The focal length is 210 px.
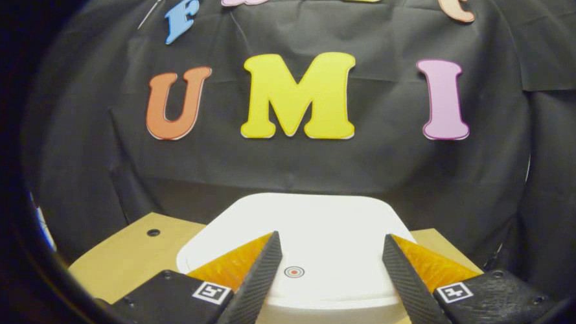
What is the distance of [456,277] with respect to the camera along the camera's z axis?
6.5 centimetres

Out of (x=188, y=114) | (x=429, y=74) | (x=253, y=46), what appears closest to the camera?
(x=429, y=74)

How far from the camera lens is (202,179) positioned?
26.19 inches

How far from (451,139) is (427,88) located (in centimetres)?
19.6

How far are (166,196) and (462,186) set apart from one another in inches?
42.80

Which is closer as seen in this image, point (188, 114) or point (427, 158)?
point (427, 158)

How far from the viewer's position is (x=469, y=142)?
46.2cm

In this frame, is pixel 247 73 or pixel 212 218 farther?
pixel 212 218

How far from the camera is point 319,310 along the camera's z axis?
9.0 cm

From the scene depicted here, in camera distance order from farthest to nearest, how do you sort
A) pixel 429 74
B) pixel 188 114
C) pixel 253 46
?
1. pixel 188 114
2. pixel 253 46
3. pixel 429 74

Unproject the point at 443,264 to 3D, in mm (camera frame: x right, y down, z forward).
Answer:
(87, 72, 82)

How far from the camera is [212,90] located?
632 mm

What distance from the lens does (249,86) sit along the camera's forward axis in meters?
0.609

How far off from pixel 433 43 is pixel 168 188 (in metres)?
1.118

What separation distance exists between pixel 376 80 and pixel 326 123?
0.214m

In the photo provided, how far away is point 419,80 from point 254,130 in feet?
1.766

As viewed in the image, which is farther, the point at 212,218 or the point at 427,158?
the point at 212,218

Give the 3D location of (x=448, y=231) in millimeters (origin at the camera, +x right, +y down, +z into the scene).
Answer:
(559, 297, 536)

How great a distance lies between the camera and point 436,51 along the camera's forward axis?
0.442 meters

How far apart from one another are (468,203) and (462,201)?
3.2 cm

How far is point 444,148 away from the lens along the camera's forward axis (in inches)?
19.21

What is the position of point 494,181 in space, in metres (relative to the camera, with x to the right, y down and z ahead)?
(0.707, 0.086, 0.445)

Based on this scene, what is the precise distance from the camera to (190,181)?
2.213ft
